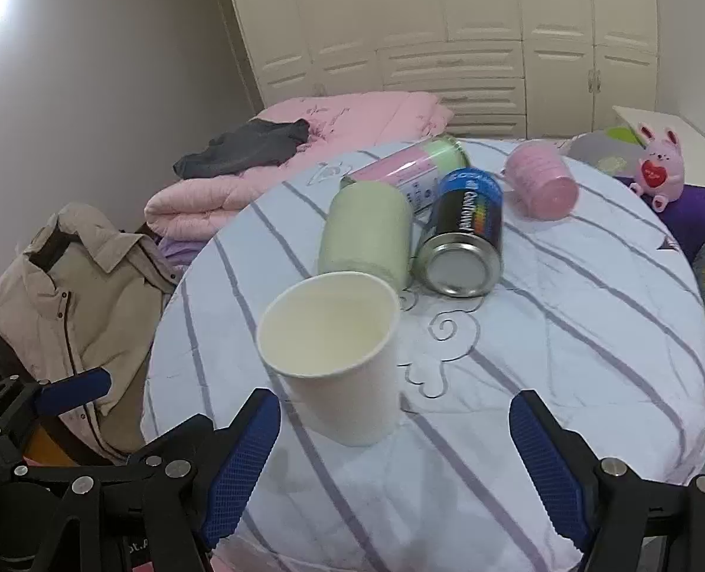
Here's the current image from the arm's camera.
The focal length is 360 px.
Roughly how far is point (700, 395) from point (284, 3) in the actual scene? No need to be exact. Point (284, 3) lies at a distance from point (700, 395) of about 2.33 meters.
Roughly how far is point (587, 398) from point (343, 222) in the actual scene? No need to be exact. Point (343, 222) lies at a distance from point (587, 398) of about 0.22 meters.
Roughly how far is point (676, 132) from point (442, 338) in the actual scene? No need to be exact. Point (442, 338) lies at a distance from point (676, 132) of about 1.58 meters.
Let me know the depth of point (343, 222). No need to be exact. The z-distance from the camera to point (343, 222) is 0.28 meters.
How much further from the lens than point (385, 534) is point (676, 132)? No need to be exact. Measured from the camera, point (676, 132) sits behind point (385, 534) by 0.78 meters.
